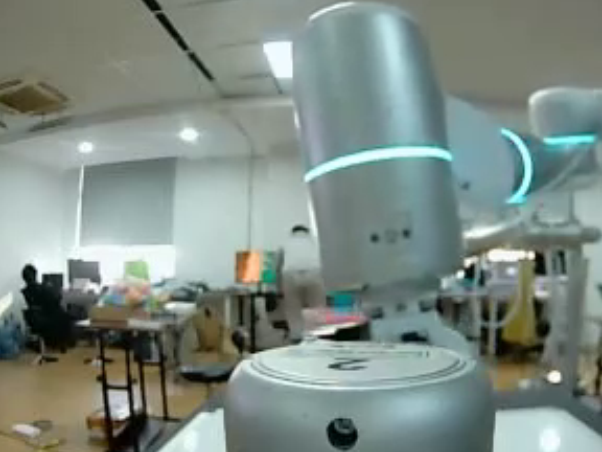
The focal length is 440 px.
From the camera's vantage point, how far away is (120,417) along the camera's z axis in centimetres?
225.4

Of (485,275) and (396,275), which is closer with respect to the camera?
(396,275)

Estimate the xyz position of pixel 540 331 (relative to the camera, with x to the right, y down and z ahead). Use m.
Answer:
(2.283, 0.988, 3.719)

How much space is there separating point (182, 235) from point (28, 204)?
213.1cm

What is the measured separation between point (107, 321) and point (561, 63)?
3.593 m

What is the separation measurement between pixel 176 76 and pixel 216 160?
1.586 meters

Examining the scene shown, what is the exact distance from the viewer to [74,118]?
4267mm

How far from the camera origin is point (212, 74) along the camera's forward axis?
361.7 cm

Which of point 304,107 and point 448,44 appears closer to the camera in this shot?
point 304,107

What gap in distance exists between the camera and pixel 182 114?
4.230 m

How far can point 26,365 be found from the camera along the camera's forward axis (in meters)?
3.923

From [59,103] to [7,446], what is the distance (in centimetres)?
315.0

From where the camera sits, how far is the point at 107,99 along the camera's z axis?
3.940 meters

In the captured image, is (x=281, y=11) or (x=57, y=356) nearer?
(x=281, y=11)

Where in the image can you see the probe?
[362,409]

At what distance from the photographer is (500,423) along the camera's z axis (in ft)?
1.865

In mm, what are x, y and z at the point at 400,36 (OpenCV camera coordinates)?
(62, -129, 274)

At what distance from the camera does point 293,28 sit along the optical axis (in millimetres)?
2902
